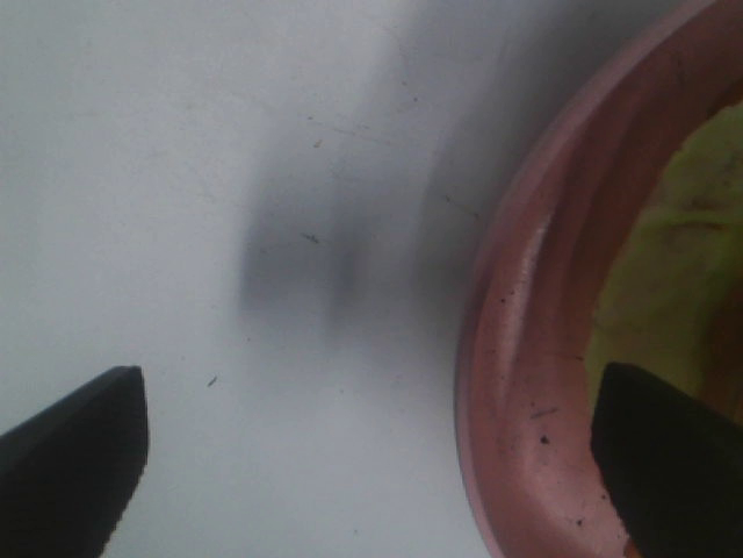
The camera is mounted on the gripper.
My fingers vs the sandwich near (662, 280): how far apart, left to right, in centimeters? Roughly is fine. My estimate is 7 cm right.
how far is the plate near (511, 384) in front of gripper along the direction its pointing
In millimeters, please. Around 37 mm forward.
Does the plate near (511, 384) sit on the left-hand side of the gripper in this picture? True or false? false
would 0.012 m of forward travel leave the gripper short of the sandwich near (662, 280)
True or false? true
